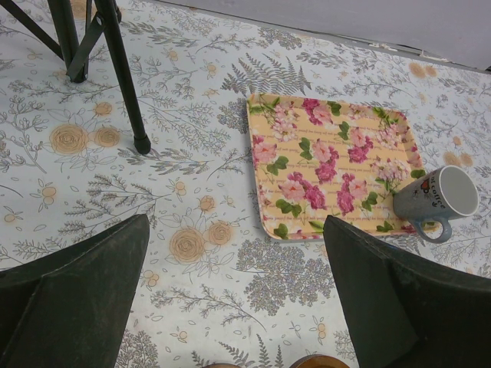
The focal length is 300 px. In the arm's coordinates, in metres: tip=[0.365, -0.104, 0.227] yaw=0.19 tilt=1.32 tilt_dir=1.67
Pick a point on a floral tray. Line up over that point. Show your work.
Floral tray: at (330, 157)
Spot straight below the gripper: (176, 277)
Error right in the picture ≈ 0.207 m
Error up in the picture ≈ 0.180 m
Picture right, in the arm's axes = (cos(yaw), sin(yaw)) = (cos(0.19), sin(0.19)) = (0.982, 0.189)
Picture up, in the arm's axes = (-sin(yaw), cos(yaw)) = (-0.189, 0.982)
Move = error right × picture right + error up × picture up = 0.207 × (0.982, 0.189) + 0.180 × (-0.189, 0.982) = (0.169, 0.216) m
Target = tip + move = (0.365, -0.104) + (0.169, 0.216) = (0.534, 0.112) m
Distance to move = √(0.169² + 0.216²) = 0.274 m
Lined up already (within 0.02 m)? 0.274 ≥ 0.02, so no
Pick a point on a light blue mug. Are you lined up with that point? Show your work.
Light blue mug: at (443, 195)
Spot straight below the gripper: (176, 277)
Error right in the picture ≈ 0.302 m
Error up in the picture ≈ 0.098 m
Picture right, in the arm's axes = (cos(yaw), sin(yaw)) = (cos(0.19), sin(0.19)) = (0.982, 0.189)
Picture up, in the arm's axes = (-sin(yaw), cos(yaw)) = (-0.189, 0.982)
Move = error right × picture right + error up × picture up = 0.302 × (0.982, 0.189) + 0.098 × (-0.189, 0.982) = (0.278, 0.153) m
Target = tip + move = (0.365, -0.104) + (0.278, 0.153) = (0.643, 0.049) m
Distance to move = √(0.278² + 0.153²) = 0.317 m
Lined up (within 0.02 m)? 0.317 ≥ 0.02, so no
